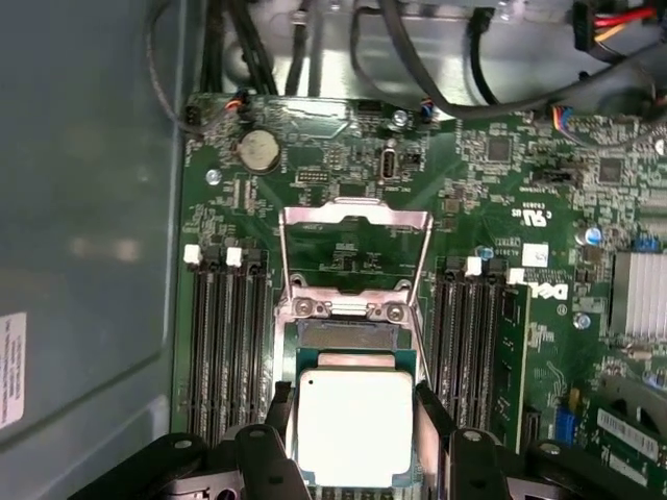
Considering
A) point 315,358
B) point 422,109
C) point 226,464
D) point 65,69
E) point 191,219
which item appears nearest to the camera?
point 226,464

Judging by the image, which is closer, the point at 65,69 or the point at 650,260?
the point at 65,69

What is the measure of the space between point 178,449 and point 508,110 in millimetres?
203

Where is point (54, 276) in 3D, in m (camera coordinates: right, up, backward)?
(-0.085, -0.006, -0.125)

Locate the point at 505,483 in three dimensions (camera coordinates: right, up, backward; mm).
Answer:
(37, -48, -86)

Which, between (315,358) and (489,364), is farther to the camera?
(489,364)

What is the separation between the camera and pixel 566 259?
0.21m

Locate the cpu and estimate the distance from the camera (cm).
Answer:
(354, 428), 14.8 cm

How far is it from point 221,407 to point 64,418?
9.3 centimetres

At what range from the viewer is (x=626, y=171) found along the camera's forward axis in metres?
0.21

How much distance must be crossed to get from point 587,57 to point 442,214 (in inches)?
4.79

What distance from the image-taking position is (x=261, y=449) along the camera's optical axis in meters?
0.10

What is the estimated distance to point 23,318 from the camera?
0.372 ft

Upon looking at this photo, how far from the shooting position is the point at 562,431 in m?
0.21

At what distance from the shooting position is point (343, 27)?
227 millimetres

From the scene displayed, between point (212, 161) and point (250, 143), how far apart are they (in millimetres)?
24

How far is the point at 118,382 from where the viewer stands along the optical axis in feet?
0.55

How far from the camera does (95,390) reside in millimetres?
152
